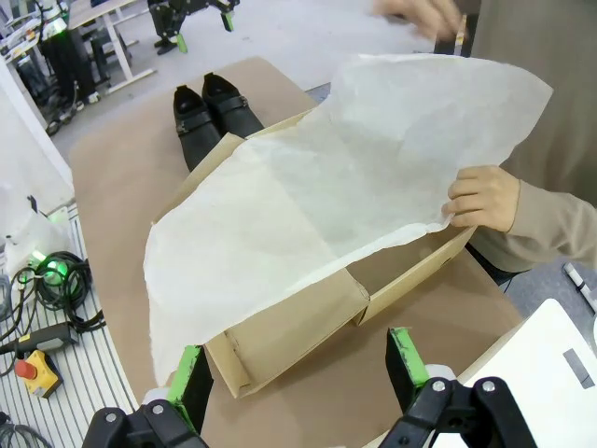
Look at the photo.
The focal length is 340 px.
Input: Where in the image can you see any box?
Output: (289, 327)
